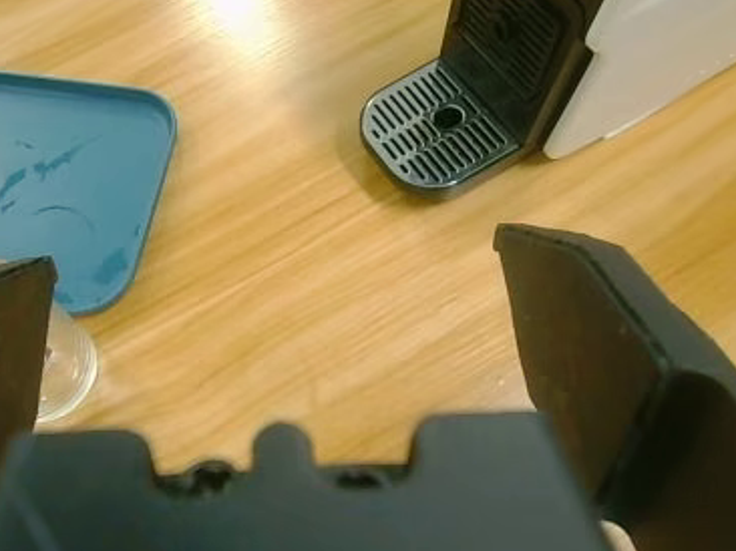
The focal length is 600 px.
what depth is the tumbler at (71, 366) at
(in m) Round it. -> About 0.33 m.
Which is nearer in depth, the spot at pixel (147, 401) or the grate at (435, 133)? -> Closer: the spot at pixel (147, 401)
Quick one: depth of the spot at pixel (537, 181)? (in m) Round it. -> The spot at pixel (537, 181) sits about 0.40 m away.
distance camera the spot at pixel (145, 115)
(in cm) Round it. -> The camera is 41 cm from the spot at pixel (145, 115).
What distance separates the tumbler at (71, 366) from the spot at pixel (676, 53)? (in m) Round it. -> Somewhere around 0.39 m.
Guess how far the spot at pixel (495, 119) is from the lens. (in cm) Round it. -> Looks like 39 cm.
